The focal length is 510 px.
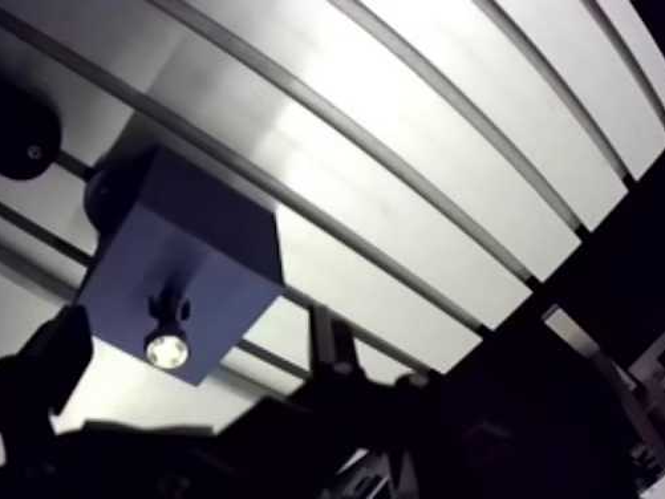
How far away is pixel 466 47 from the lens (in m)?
0.25

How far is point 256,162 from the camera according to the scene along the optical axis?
0.862ft

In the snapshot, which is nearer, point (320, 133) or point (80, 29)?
point (80, 29)

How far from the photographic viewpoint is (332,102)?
0.832ft

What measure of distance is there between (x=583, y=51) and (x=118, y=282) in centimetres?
27.8

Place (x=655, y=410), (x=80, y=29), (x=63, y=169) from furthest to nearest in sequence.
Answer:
(x=655, y=410) → (x=63, y=169) → (x=80, y=29)

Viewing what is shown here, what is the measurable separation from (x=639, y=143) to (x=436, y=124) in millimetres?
153

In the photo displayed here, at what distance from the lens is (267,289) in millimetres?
221

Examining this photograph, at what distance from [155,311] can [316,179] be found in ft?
0.37

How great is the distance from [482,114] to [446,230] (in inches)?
2.88

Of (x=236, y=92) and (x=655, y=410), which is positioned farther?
(x=655, y=410)

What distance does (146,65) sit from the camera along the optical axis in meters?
0.23

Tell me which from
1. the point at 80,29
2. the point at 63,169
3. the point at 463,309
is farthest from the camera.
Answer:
the point at 463,309

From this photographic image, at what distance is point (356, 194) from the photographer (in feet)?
0.93

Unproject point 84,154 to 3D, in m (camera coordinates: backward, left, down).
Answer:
(-0.243, 0.130, -0.051)

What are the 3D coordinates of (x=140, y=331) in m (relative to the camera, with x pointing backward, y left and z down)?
(-0.223, 0.089, 0.038)

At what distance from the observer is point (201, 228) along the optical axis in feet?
0.70

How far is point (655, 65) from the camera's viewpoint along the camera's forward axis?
26.5cm

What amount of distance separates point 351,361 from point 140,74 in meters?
0.18

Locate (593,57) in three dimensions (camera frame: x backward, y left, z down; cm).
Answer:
(-25.9, -15.7, -11.4)

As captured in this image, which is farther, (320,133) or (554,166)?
(554,166)

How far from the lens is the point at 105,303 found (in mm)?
212
